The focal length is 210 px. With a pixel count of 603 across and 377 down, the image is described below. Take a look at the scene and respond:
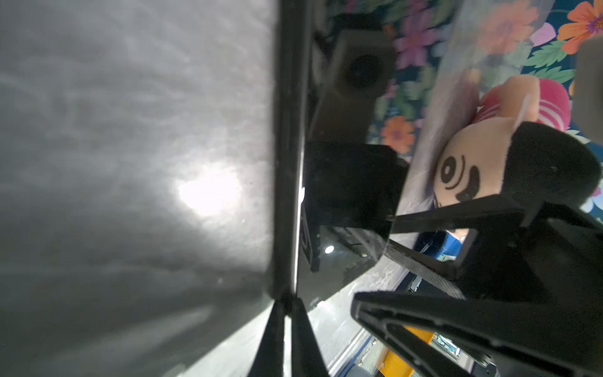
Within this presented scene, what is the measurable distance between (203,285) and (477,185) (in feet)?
0.681

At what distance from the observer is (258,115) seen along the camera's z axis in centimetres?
5.7

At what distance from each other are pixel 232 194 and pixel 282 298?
0.193 ft

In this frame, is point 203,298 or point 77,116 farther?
point 203,298

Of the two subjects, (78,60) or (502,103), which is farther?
(502,103)

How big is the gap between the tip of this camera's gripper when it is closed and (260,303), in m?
0.013

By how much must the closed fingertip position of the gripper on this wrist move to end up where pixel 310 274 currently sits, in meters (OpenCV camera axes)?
(0.011, -0.012, 0.010)

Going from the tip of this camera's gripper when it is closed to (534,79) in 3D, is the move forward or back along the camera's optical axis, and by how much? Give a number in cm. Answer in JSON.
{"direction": "forward", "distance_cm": 9.6}

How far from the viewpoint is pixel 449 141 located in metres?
0.208

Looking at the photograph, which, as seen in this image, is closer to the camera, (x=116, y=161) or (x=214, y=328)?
(x=116, y=161)

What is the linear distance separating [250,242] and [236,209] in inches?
0.62

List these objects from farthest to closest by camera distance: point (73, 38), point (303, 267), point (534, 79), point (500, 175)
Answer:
point (534, 79), point (500, 175), point (303, 267), point (73, 38)

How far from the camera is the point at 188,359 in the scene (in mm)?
77

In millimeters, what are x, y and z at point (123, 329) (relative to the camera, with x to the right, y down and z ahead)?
(-44, 35, 56)

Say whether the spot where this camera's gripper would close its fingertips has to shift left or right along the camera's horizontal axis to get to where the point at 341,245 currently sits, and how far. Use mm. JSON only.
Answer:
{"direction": "right", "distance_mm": 28}

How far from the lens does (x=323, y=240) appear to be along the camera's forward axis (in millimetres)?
101

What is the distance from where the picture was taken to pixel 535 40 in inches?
15.22

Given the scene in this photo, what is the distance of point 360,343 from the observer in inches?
11.86

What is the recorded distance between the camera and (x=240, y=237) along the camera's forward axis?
72mm

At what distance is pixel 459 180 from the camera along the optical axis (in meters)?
0.182

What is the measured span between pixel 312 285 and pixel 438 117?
15.6 centimetres

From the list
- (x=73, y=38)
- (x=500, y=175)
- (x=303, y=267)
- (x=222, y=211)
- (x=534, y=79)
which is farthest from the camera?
(x=534, y=79)

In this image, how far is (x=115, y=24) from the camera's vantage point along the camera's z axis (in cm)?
3.4

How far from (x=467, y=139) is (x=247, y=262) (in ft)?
0.698

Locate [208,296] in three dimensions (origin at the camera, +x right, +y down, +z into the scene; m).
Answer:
(-0.028, 0.034, 0.072)

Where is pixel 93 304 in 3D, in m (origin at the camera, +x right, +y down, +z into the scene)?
(-0.046, 0.025, 0.049)
